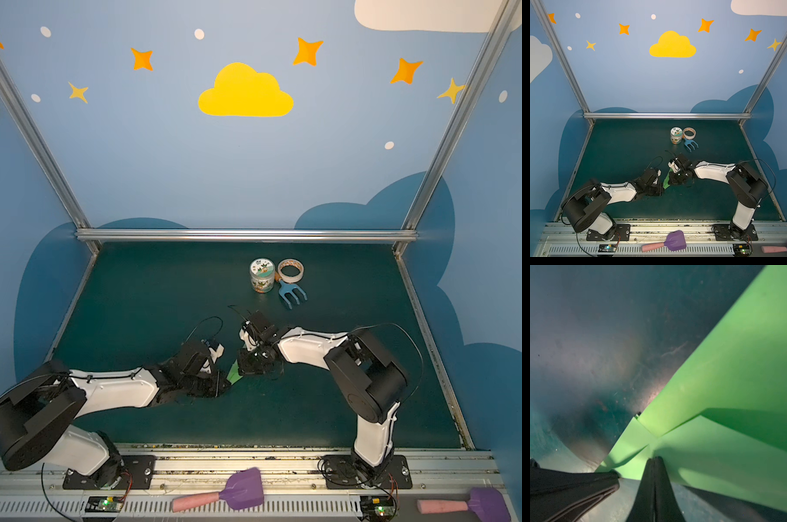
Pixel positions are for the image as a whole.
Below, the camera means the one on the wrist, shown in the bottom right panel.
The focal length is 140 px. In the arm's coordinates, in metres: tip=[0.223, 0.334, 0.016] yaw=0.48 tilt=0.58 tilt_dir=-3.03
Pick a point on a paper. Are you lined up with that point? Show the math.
Paper: at (756, 377)
Where the gripper would land: (654, 460)
Gap right in the picture ≈ 0.048 m
Gap up in the picture ≈ 0.062 m
Picture right, in the arm's axes = (cos(yaw), sin(yaw)) = (cos(0.48), sin(0.48)) = (0.887, 0.462)
Picture up, in the arm's axes = (-sin(yaw), cos(yaw)) = (-0.462, 0.887)
Move = gap right · picture right + gap up · picture up = 0.048 · (0.887, 0.462) + 0.062 · (-0.462, 0.887) = (0.014, 0.077) m
Goal = tip + move = (0.223, 0.334) + (0.014, 0.077) = (0.237, 0.411) m
Length of the move = √(0.014² + 0.077²) = 0.078 m
Lined up (within 0.02 m)? 0.078 ≥ 0.02, so no
